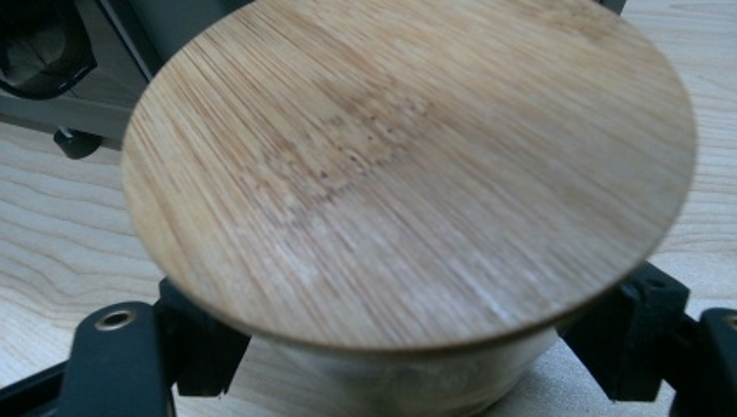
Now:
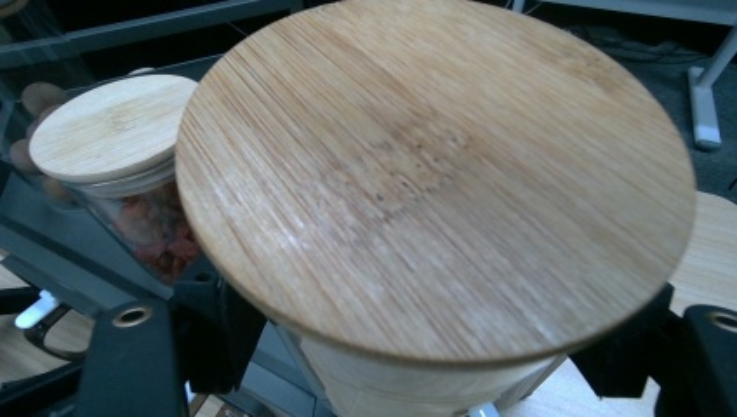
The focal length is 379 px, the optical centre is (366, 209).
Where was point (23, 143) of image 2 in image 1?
out of view
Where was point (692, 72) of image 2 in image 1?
out of view
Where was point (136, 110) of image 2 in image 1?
out of view
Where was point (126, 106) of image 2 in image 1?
out of view
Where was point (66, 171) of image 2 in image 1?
out of view
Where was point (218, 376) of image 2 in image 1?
on the gripper
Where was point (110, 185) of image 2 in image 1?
out of view
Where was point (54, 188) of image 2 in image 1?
out of view
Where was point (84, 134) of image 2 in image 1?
out of view
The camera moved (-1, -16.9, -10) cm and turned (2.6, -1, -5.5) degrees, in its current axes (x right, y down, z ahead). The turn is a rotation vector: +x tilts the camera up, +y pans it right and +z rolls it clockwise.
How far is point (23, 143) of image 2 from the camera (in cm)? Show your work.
Same point in image 1: out of view, so can't triangulate
Depth by eye ≈ 19.6 cm
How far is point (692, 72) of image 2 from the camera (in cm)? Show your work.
Same point in image 1: out of view, so can't triangulate
Depth by eye ≈ 147.3 cm
